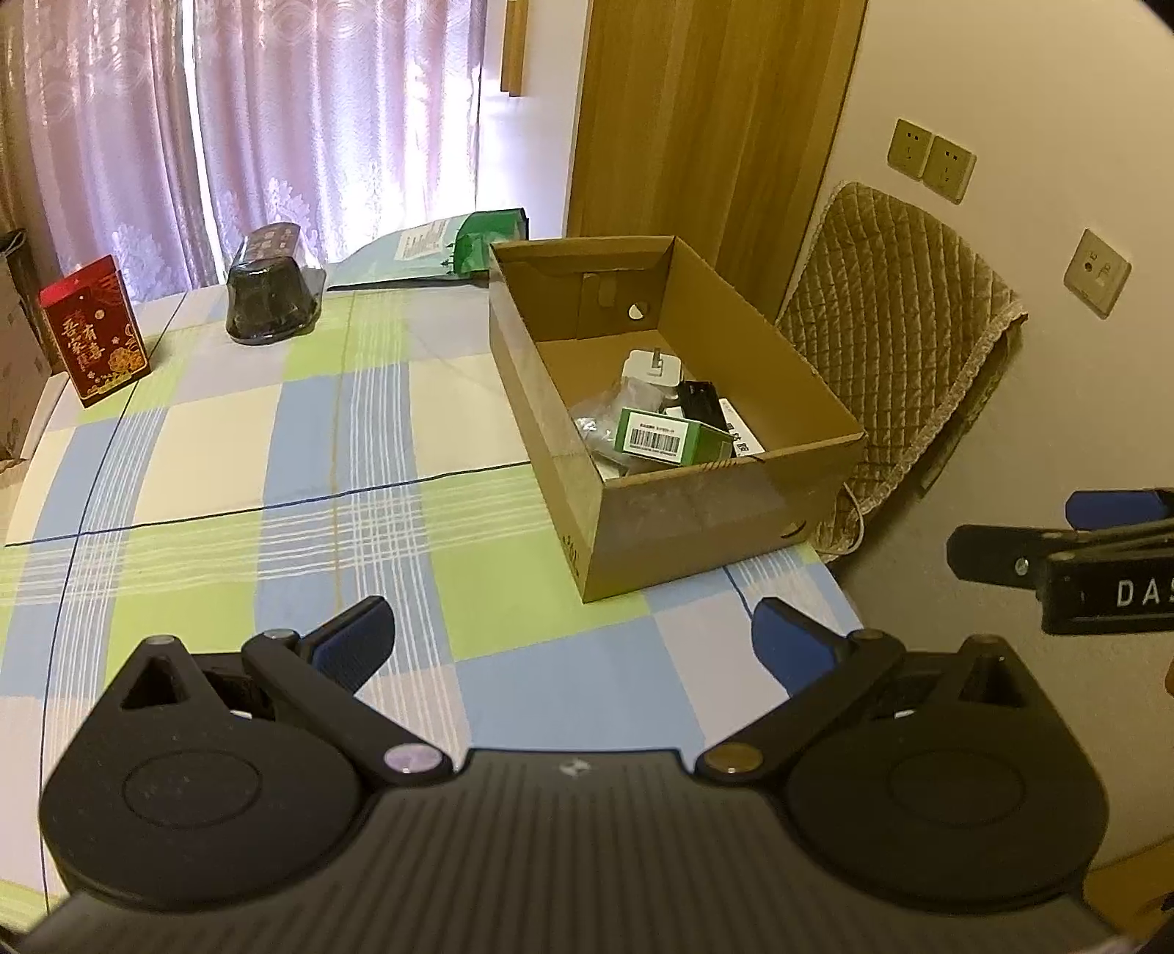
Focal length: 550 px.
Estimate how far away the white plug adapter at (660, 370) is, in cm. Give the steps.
True span ≈ 5.9 cm
Endpoints: (626, 359), (681, 377)
Span in the image = √((681 − 626)² + (377 − 359)²) = 58 px
Distance = focal length × true span / span in the image = 550 × 5.9 / 58 = 55.9 cm
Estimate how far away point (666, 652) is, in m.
0.370
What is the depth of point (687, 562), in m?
0.396
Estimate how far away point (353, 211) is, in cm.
138.7
